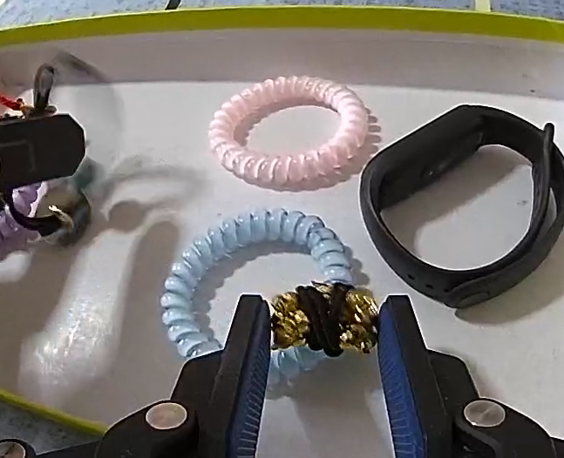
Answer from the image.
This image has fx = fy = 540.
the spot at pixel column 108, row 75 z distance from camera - 0.22m.
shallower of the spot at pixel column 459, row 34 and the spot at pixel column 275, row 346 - The spot at pixel column 275, row 346.
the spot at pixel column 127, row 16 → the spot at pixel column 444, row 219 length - 0.15m.
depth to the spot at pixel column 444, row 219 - 0.16m.
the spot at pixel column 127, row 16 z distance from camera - 0.20m.
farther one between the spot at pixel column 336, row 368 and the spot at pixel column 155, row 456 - The spot at pixel column 336, row 368.
